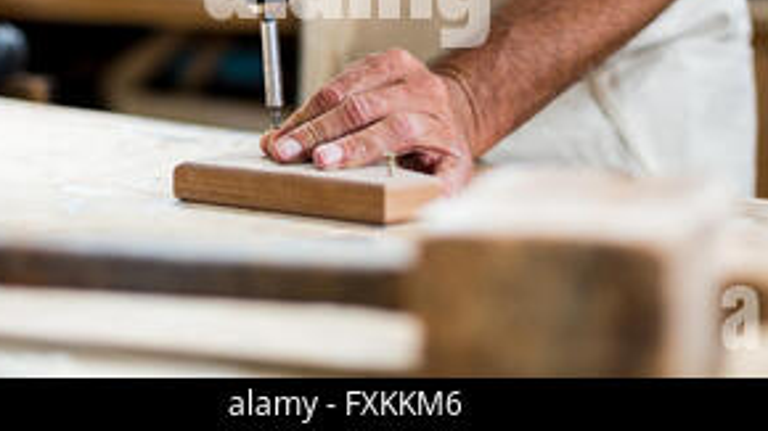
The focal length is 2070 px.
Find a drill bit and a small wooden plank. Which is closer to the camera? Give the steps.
Drill bit: at (271, 70), depth ≈ 114.1 cm
Small wooden plank: at (305, 189), depth ≈ 101.4 cm
Depths: 101.4 < 114.1
Closer to the camera: small wooden plank
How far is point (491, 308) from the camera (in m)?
0.733
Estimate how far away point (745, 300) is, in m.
0.850
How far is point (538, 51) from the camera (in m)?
1.187
